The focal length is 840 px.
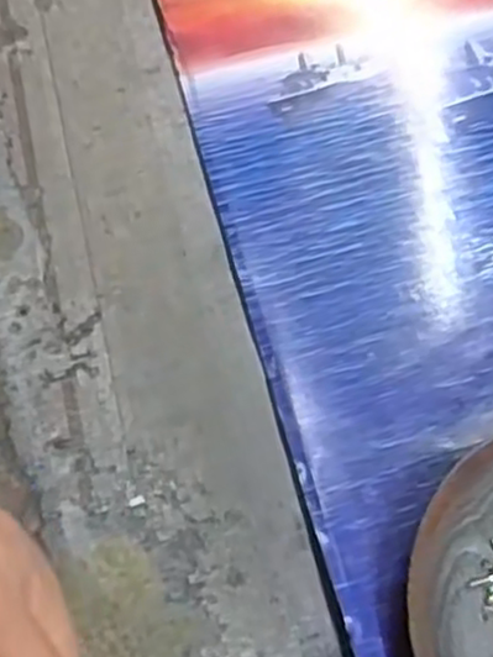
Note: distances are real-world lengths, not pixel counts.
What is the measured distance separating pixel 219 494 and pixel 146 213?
0.364 ft

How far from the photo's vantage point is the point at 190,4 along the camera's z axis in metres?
0.361

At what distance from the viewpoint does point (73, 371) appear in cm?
29.5

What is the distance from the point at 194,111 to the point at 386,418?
147 mm

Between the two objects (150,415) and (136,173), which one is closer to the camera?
(150,415)

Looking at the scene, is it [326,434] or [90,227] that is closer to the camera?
[326,434]

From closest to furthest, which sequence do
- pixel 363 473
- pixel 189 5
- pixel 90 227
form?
pixel 363 473, pixel 90 227, pixel 189 5

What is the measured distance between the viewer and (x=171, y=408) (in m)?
0.289

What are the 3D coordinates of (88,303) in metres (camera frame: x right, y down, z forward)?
(-0.056, -0.010, 0.305)

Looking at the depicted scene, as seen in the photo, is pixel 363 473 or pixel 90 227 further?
pixel 90 227

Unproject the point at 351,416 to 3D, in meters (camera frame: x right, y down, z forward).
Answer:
(0.036, 0.029, 0.285)

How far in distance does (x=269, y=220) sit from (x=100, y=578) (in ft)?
0.454

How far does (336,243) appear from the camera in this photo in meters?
0.312

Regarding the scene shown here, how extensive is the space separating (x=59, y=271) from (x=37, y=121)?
0.071 m

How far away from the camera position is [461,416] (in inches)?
11.20

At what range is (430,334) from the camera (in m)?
0.296

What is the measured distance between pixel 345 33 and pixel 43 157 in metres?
0.136

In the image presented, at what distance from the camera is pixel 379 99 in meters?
0.338

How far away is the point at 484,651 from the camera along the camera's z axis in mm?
248

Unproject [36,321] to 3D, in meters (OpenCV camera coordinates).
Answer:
(-0.074, -0.003, 0.303)

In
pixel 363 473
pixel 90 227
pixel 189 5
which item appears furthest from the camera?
pixel 189 5

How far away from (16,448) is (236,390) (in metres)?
0.075

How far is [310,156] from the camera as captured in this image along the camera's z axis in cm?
32.9
